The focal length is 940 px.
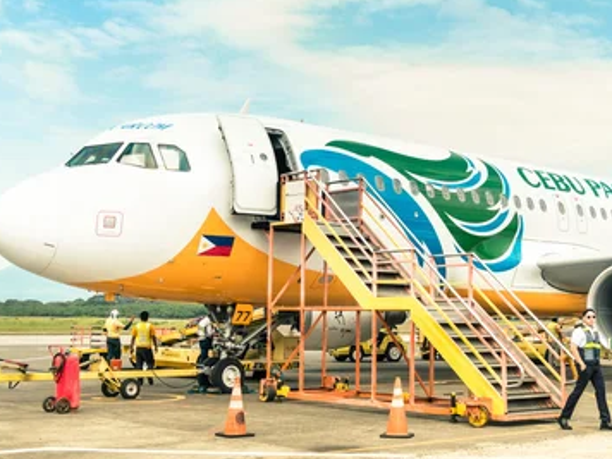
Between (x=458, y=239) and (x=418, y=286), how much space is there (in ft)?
15.0

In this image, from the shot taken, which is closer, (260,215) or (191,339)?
(260,215)

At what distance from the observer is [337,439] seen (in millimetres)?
10729

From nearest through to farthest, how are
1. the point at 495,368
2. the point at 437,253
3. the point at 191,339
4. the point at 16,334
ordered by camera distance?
the point at 495,368, the point at 437,253, the point at 191,339, the point at 16,334

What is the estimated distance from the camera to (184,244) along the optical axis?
14.9 metres

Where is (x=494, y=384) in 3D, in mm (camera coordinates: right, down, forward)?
(2523, 2073, 12613)

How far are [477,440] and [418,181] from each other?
25.7 feet

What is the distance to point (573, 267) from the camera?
19.0 m

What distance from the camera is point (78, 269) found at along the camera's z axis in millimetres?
14185

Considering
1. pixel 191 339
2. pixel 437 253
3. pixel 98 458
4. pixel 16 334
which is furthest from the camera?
pixel 16 334

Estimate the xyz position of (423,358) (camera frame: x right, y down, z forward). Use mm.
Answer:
(3449, 3769, 27607)

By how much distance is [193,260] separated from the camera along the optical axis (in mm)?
15049

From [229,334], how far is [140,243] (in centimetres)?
268

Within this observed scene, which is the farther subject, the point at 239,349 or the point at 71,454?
the point at 239,349

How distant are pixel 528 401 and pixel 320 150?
234 inches

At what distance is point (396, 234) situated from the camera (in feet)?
54.4

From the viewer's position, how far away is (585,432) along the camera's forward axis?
11390mm

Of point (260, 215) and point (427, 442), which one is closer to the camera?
point (427, 442)

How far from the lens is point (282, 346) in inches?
667

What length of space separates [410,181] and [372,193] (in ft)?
3.84

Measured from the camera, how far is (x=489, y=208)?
1887 centimetres

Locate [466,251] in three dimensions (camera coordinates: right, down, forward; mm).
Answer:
(3091, 431, 18016)

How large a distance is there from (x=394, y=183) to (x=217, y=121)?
3.49 metres
